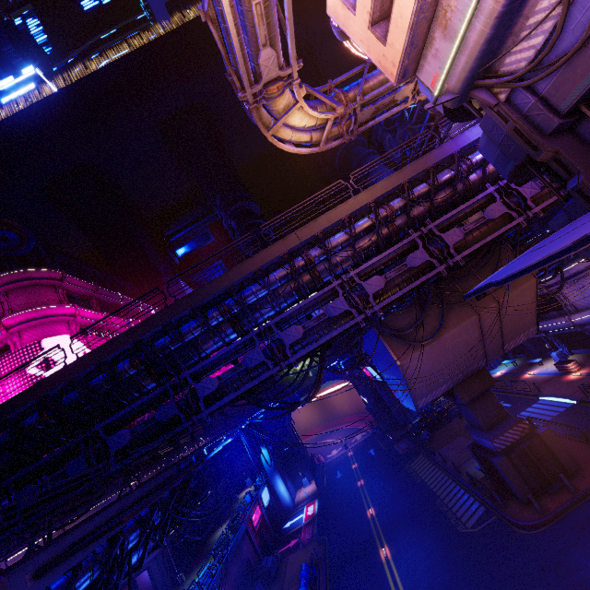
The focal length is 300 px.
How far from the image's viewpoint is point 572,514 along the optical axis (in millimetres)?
15672

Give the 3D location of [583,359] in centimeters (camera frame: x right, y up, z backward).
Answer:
(2982, -673, -3053)

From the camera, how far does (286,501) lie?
126ft

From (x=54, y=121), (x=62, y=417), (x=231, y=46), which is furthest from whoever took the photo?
(x=54, y=121)

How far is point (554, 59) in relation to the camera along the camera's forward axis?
5922 millimetres

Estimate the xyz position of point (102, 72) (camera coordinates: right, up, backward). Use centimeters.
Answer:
(-3523, 4080, -5406)

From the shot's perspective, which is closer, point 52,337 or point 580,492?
point 580,492

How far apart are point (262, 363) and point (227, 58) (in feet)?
43.6

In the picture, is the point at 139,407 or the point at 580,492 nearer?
the point at 139,407

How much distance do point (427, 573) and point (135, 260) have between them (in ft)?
215

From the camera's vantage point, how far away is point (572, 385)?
27.1 m

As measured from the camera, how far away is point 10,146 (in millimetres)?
51656

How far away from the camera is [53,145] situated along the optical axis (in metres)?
52.1

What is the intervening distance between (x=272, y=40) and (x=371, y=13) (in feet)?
18.7

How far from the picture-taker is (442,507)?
2223cm

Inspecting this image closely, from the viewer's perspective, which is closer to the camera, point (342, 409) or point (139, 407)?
point (139, 407)

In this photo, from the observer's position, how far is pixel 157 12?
7319cm

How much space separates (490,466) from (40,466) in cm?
2669

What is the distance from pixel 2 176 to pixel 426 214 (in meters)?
70.3

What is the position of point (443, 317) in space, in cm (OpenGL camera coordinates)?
(779, -118, -1544)

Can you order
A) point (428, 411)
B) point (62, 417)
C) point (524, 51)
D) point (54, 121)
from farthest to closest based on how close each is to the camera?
point (54, 121) → point (428, 411) → point (62, 417) → point (524, 51)

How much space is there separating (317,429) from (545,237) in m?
73.7

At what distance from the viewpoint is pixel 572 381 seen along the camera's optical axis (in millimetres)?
27906
